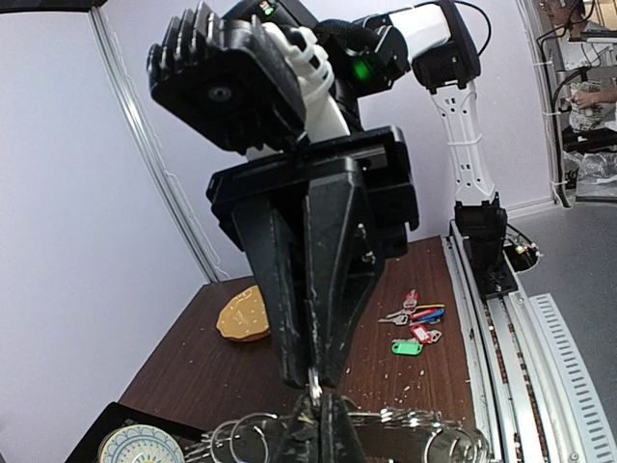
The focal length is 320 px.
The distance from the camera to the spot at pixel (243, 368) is 55.9 cm.
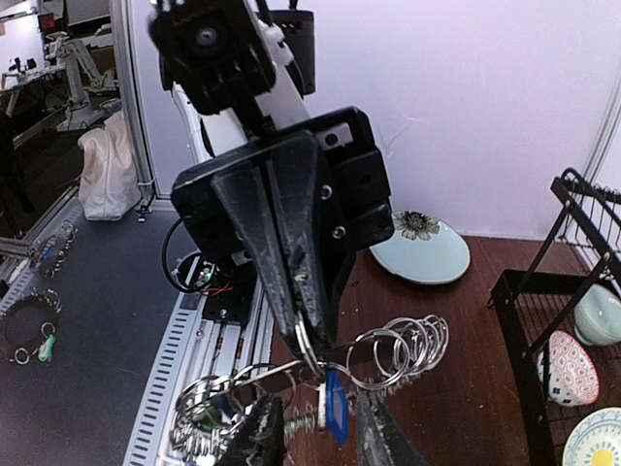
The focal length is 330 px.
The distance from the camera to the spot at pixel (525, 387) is 34.1 cm.
